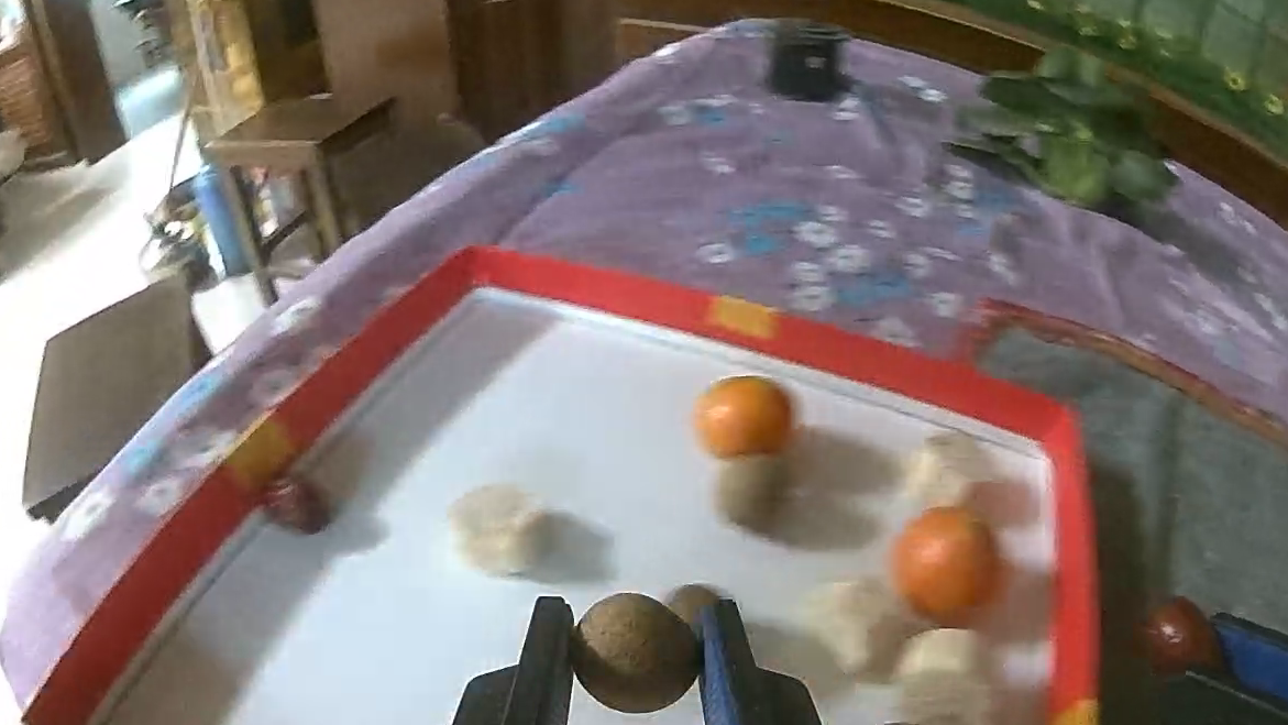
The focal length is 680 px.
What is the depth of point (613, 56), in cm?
130.9
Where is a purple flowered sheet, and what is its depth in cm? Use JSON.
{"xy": [845, 211], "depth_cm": 36.3}
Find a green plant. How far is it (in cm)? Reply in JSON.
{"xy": [1065, 127], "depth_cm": 36.2}
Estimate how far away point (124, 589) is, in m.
0.158
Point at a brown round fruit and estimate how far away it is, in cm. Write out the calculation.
Pixel: (637, 654)
Opposite edges: (585, 614), (682, 695)
Span in pixels = sqrt((682 - 585)^2 + (695 - 614)^2) = 126 px
Physical span ≈ 2.1 cm
Depth = focal length * physical span / span in pixels = 680 * 2.1 / 126 = 11.3 cm
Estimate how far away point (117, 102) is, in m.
2.361
